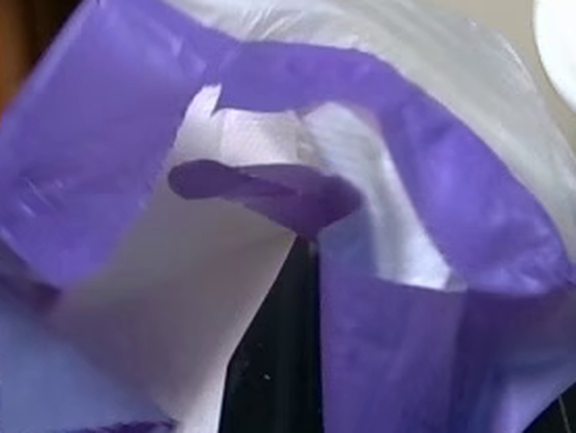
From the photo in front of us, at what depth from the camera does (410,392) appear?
0.226 ft

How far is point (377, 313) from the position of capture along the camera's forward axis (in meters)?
0.068

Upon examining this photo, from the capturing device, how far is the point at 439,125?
0.249 feet

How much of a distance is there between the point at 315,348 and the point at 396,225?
0.044 ft

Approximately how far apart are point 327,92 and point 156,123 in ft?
0.071

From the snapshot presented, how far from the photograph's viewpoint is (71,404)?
0.122 meters

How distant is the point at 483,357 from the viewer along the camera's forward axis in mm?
73

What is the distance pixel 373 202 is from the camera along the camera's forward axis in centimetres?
7.3

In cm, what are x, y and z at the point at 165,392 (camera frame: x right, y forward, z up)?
(-1.8, 12.3, -2.6)

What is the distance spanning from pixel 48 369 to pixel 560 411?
73 mm

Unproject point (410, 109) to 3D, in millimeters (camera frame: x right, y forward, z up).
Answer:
(12, 78, 10)

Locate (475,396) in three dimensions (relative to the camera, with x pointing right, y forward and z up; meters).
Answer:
(0.017, 0.074, -0.016)

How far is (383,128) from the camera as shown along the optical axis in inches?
3.07

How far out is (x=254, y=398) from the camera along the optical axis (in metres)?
0.074

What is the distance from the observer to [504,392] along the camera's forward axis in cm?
7.5

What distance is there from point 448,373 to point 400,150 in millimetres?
21
